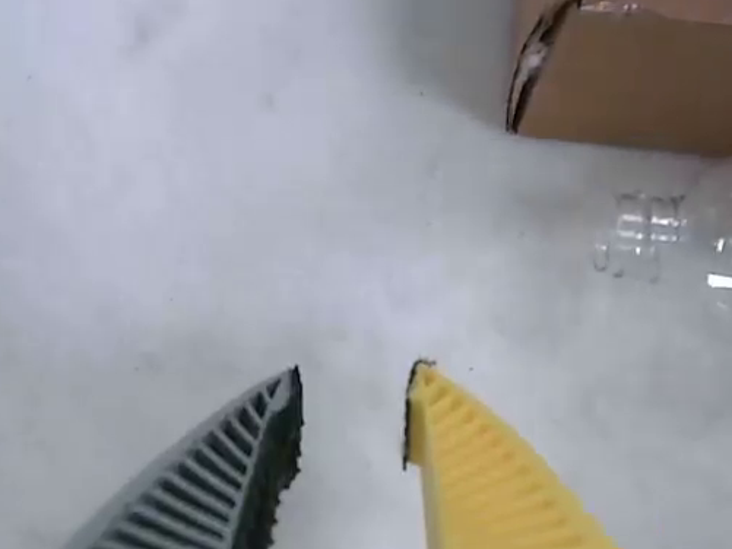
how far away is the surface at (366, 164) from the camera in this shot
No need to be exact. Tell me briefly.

Close to 17 cm.

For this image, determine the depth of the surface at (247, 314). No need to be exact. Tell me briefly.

Maybe 16 cm.

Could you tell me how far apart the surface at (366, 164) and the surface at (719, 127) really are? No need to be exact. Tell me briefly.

Estimated: 8 cm.

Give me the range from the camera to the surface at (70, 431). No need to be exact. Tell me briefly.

I'd estimate 15 cm.

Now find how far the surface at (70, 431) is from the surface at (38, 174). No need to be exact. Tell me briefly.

I get 7 cm.

